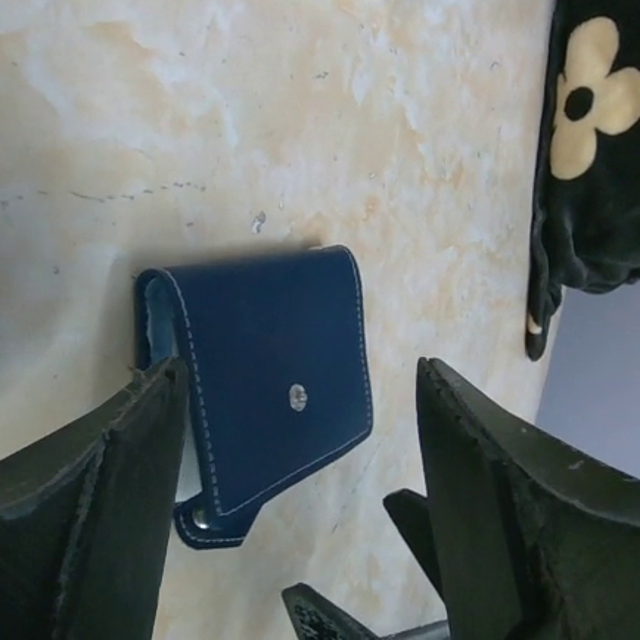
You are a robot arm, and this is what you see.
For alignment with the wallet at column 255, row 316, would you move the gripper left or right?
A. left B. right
A

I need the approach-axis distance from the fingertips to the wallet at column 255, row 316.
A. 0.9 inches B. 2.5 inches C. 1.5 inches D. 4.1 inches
C

